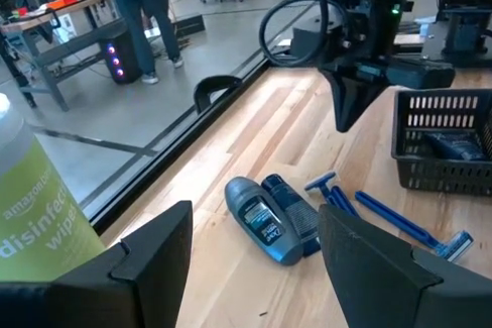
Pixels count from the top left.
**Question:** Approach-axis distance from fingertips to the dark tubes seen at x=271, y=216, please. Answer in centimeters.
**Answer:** 19.2

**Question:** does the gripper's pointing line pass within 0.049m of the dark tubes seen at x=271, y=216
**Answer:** No

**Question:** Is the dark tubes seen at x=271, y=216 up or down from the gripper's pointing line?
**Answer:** down

